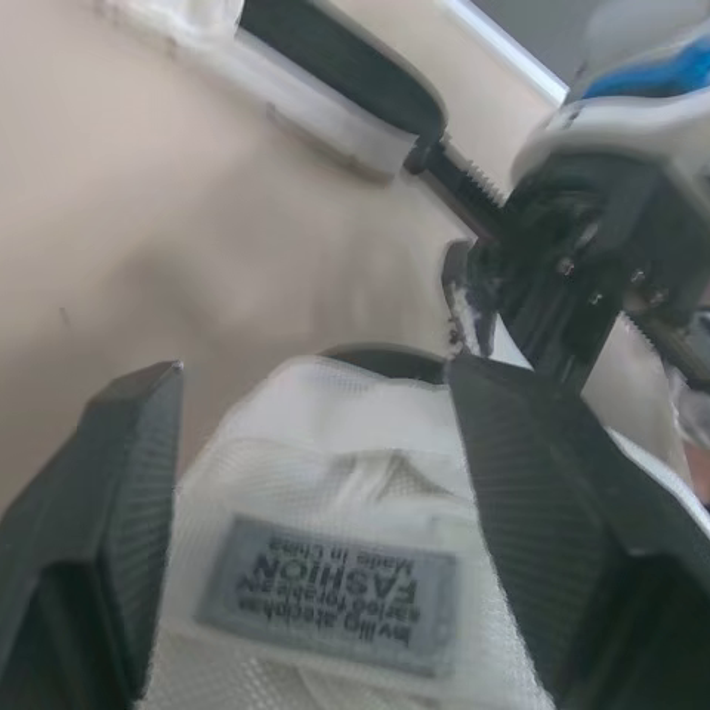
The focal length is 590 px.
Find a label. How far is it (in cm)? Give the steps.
Position in the image: (373, 605)
Endpoints: (214, 570), (456, 619)
Span in the image = √((456 − 214)² + (619 − 570)²) = 247 px
Physical span ≈ 3.6 cm
Distance = focal length × physical span ÷ span in the image = 590 × 3.6 ÷ 247 = 8.6 cm
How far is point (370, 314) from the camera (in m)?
0.227
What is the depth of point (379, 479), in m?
0.106
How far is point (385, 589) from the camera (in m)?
0.085
